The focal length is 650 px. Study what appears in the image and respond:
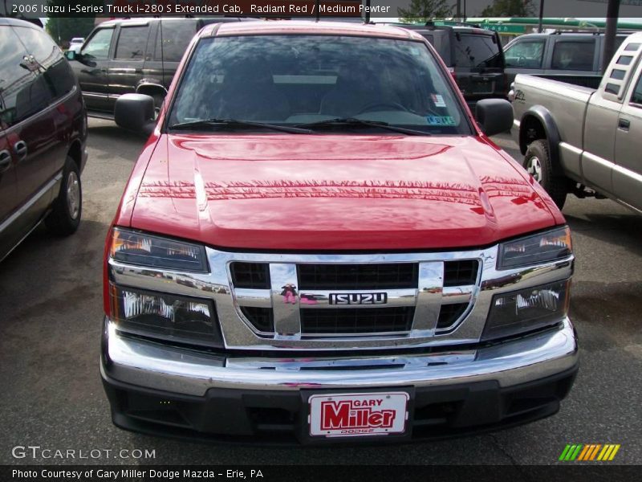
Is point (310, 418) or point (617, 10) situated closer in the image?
point (310, 418)

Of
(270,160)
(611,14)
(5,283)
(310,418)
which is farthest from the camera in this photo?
(611,14)

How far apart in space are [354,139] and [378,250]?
1117 millimetres

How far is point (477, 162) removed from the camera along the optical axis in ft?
9.48

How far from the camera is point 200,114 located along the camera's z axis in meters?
3.32

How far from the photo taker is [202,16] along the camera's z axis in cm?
1068

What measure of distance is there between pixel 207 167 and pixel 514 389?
146 centimetres

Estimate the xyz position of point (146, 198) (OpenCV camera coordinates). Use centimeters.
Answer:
(-65, -16, 244)

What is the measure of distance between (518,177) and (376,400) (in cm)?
123

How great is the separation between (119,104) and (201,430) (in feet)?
7.32

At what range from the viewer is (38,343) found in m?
3.71

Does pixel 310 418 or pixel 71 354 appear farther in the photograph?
pixel 71 354

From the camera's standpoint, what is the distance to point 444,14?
3119cm

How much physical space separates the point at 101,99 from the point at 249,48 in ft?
26.8

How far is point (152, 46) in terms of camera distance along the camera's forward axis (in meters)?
10.2

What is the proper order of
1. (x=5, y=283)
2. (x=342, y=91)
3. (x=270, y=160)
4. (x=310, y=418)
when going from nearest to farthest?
(x=310, y=418), (x=270, y=160), (x=342, y=91), (x=5, y=283)

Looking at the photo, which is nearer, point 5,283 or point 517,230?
point 517,230

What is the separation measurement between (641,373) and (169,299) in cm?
259

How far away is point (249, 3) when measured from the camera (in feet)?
54.1

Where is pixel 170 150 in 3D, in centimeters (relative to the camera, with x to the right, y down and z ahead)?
(-68, -41, 295)

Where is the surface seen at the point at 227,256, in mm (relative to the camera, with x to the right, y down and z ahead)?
(-309, 52, 2156)

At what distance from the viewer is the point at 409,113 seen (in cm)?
345

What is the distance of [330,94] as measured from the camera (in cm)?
344
